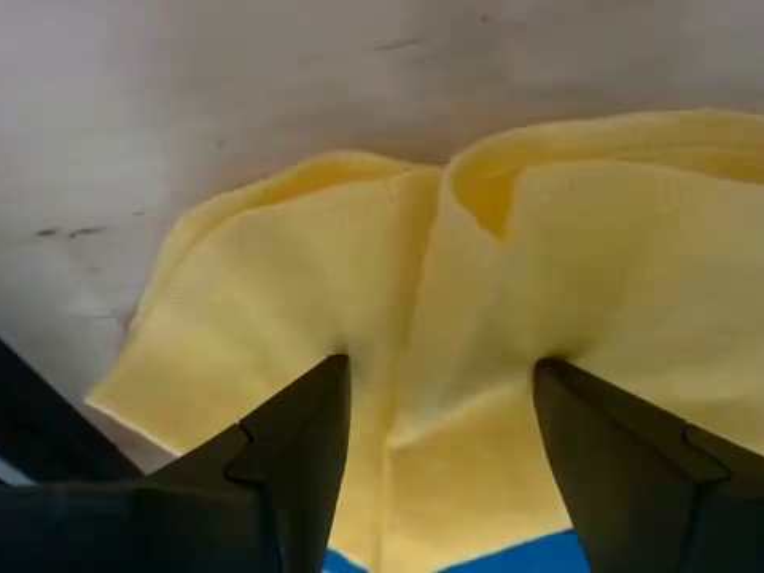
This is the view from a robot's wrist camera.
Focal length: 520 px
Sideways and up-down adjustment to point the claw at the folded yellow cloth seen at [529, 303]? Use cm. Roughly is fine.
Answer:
1 centimeter right, then 2 centimeters up.
